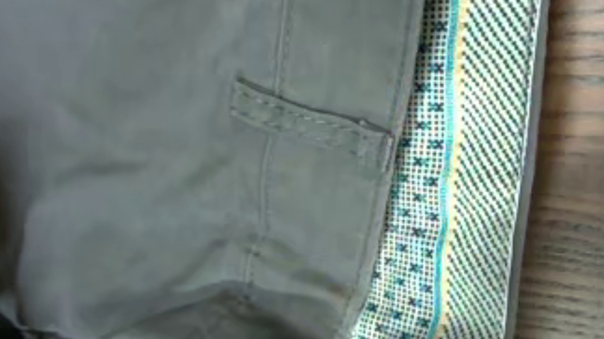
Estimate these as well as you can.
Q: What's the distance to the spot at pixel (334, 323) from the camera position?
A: 210 mm
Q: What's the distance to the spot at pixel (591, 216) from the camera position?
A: 166 mm
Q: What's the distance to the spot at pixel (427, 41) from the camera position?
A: 171 mm
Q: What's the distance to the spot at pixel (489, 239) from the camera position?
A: 172 mm
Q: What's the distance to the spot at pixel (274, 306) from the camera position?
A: 224 mm
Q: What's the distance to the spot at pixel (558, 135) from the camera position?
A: 166 mm
